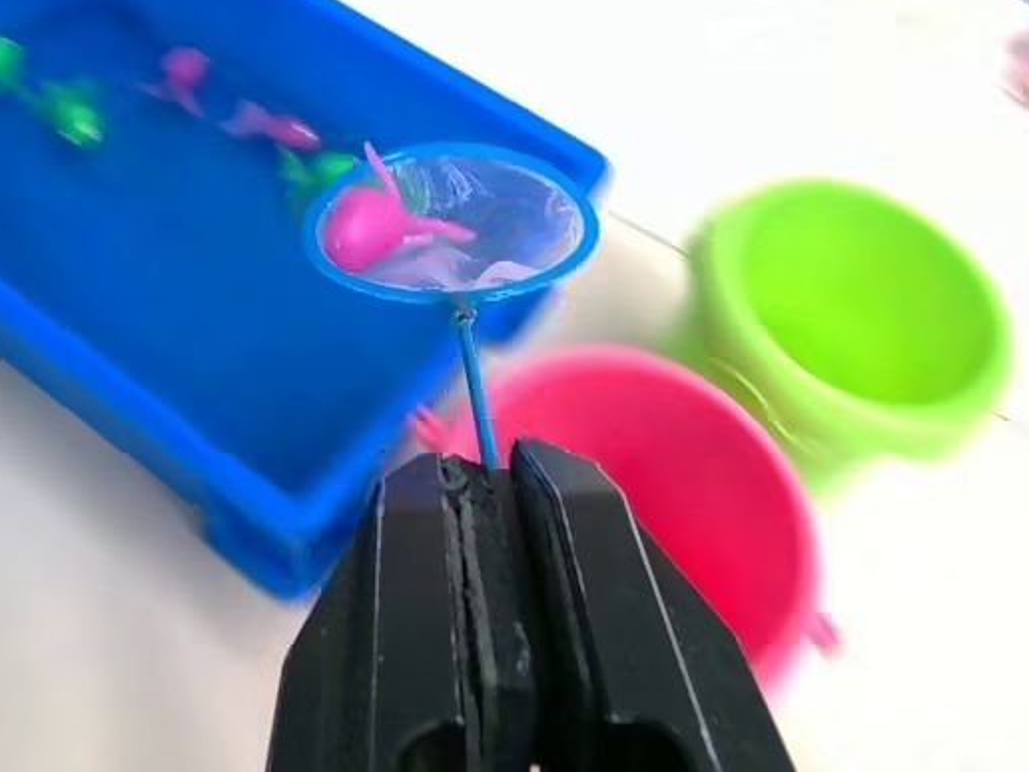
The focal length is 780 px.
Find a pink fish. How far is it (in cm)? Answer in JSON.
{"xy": [252, 120], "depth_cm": 34.8}
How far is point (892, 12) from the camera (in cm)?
56.1
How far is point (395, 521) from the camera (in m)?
0.070
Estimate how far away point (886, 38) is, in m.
0.545
